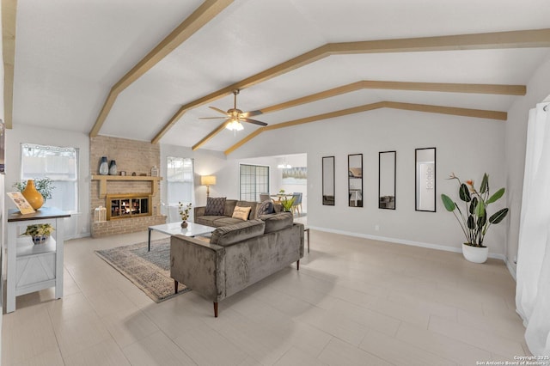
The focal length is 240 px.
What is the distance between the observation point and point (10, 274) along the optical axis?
7.97 feet

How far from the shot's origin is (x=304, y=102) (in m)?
5.05

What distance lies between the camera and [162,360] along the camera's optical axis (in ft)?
5.96

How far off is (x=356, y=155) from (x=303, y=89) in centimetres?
212

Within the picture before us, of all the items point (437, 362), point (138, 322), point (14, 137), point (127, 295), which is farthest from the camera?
point (14, 137)

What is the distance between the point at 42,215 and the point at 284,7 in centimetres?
344

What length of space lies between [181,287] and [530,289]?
3685 mm

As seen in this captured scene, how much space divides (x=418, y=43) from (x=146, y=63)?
3.44 m

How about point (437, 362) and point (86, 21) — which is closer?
point (437, 362)

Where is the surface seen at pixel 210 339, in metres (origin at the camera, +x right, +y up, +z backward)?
(-0.57, -1.37, -2.05)

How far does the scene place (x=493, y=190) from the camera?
4.15 m

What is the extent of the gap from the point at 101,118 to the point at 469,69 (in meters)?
6.41

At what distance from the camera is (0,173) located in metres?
2.17

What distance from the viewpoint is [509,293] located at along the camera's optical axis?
2.86 metres

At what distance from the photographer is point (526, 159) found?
2.47 meters

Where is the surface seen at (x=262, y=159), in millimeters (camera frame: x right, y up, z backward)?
(-536, 1016, -10141)

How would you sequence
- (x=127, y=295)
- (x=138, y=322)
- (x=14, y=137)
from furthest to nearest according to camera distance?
(x=14, y=137)
(x=127, y=295)
(x=138, y=322)

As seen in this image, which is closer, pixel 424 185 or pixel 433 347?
pixel 433 347

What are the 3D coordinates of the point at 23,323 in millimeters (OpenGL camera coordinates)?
(-2426, -1356, -2277)

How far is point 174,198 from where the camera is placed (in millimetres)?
7441

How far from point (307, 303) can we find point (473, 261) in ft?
10.5

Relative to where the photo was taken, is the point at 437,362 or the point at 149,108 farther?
the point at 149,108

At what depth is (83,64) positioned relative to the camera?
3.53 m
